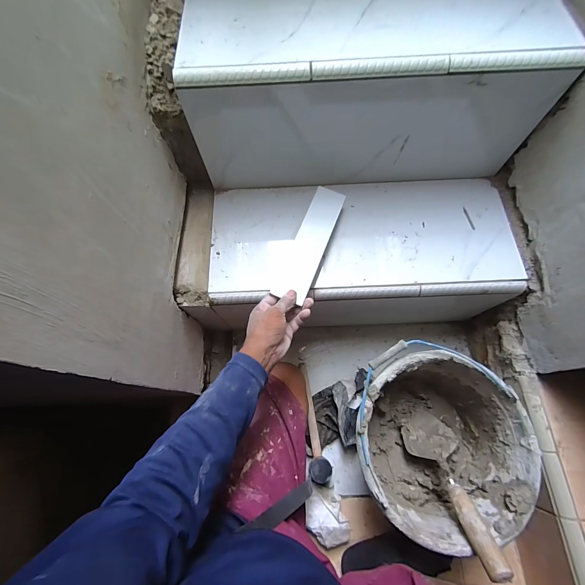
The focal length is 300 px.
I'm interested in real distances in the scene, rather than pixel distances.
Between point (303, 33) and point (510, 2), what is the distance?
33.6 centimetres

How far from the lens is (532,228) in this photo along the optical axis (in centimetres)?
57.3

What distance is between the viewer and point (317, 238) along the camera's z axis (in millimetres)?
552

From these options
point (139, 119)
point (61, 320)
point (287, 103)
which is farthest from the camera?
point (287, 103)

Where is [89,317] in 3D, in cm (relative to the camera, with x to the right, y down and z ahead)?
(-22.8, 2.8, 33.6)

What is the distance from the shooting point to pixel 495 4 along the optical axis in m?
0.47

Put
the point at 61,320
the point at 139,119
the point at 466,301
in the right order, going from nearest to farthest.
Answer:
the point at 61,320
the point at 139,119
the point at 466,301

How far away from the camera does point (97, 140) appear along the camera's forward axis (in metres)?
0.36

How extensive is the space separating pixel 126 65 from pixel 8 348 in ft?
1.34

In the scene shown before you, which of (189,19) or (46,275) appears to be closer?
(46,275)

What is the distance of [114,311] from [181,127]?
1.144 feet

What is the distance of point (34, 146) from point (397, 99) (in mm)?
662

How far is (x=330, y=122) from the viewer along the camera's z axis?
0.67m

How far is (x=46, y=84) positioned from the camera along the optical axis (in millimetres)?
286

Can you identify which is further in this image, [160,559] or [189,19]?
[189,19]

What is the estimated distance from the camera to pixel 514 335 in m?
0.62

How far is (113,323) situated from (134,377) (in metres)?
0.09

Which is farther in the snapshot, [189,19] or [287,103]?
[287,103]

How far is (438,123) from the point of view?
659 mm

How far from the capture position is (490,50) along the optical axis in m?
0.43

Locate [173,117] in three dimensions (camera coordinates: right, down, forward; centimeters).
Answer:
(-20.3, -29.9, 51.1)

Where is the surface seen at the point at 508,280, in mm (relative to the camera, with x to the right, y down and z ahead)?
(410, -23, 567)

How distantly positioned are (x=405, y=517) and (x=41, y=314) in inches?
22.10
